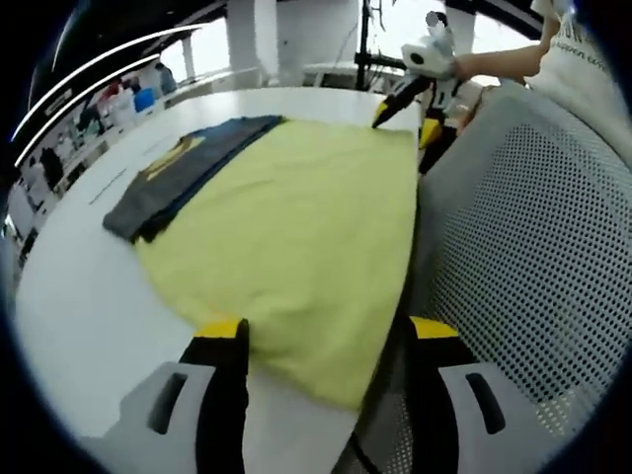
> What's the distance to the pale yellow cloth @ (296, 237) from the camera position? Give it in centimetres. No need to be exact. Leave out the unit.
17
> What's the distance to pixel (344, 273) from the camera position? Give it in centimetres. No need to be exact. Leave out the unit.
15
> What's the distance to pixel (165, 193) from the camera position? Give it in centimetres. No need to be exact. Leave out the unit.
21
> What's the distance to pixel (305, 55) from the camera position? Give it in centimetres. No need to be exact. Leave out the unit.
313
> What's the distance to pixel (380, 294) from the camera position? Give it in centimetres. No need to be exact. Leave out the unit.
13
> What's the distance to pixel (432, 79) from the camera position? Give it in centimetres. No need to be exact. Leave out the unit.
23
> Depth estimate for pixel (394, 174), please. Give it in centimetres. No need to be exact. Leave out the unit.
23
